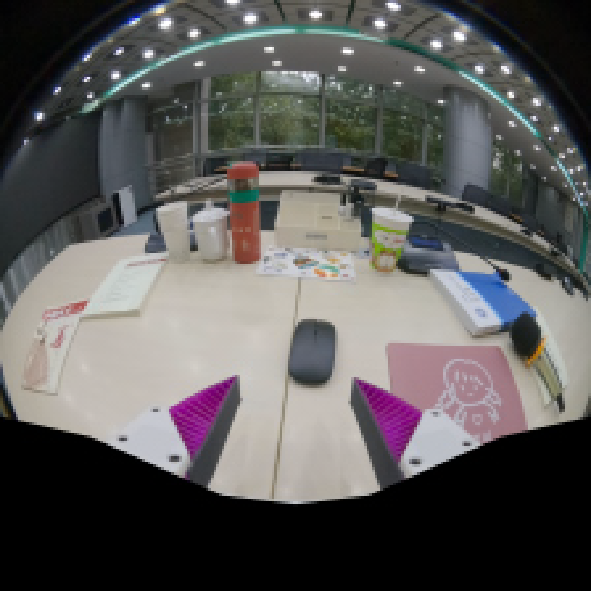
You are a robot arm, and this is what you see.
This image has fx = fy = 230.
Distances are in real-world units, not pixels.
**Question:** How far would I have to move to get from pixel (251, 143) to pixel (233, 439) in a straight line?
**Answer:** 17.4 ft

**Question:** Depth to pixel (207, 120), please.
**Answer:** 12.2 ft

**Question:** Judging from the image, how far is pixel (207, 120) from pixel (207, 125)?
**Answer:** 0.5 ft

